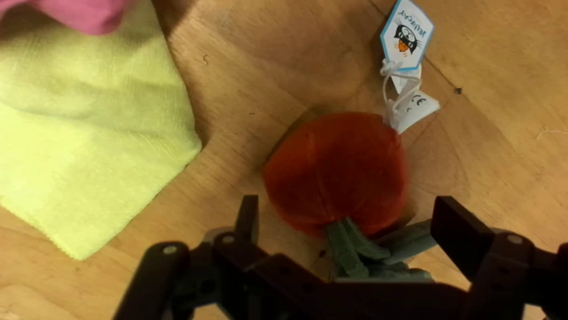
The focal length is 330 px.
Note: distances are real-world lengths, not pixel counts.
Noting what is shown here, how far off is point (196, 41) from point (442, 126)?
17.9cm

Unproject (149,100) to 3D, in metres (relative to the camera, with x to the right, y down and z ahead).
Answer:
(-0.070, -0.032, 0.168)

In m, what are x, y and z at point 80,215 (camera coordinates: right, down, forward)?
(-0.125, 0.033, 0.200)

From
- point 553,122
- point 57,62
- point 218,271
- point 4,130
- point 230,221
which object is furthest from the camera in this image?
point 553,122

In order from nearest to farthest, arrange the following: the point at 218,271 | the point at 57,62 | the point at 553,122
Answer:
the point at 218,271 → the point at 57,62 → the point at 553,122

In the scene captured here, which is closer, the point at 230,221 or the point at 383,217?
the point at 383,217

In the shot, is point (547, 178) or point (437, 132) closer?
point (437, 132)

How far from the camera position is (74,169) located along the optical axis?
0.192 m

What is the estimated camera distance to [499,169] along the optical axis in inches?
10.05

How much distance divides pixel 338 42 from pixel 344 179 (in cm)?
8.8

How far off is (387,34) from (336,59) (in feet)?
0.115

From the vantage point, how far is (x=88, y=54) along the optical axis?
0.159m

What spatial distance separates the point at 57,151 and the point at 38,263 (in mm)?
84

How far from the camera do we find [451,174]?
0.249 m

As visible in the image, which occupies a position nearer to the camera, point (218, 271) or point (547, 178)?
point (218, 271)

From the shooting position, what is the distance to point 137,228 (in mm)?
220

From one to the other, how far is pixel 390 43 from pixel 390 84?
0.027m

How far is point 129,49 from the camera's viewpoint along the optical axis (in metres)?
0.165

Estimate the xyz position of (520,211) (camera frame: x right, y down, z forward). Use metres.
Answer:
(0.195, 0.041, 0.271)

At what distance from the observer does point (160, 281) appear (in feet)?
0.302

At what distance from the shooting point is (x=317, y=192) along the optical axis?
19.6 cm

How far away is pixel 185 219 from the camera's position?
0.734 ft

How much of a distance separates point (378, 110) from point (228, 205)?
0.123 metres
